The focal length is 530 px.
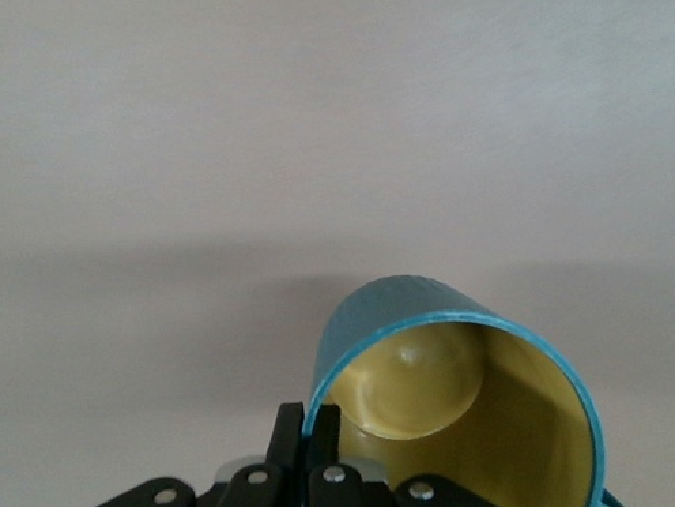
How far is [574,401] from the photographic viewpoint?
6.08 inches

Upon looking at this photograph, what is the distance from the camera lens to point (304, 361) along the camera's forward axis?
358mm

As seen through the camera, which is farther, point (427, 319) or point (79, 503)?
point (79, 503)

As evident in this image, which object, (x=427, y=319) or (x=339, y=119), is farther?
(x=339, y=119)

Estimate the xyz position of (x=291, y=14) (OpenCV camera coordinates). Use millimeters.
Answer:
(-28, -147, 319)

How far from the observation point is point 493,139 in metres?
0.322

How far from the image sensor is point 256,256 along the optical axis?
1.144 feet

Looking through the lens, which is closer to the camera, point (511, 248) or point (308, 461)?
point (308, 461)

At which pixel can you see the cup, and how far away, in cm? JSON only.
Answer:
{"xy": [455, 424], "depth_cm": 22.4}

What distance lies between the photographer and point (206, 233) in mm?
349

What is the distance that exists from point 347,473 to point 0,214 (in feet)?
1.127

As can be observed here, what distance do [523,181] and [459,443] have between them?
17.7 cm

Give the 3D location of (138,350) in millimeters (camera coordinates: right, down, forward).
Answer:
(-139, 68, 368)

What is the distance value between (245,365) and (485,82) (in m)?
0.241

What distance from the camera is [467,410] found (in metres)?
0.224

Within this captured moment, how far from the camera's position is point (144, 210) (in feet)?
1.147

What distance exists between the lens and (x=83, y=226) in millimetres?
356

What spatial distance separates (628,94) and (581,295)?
125 mm
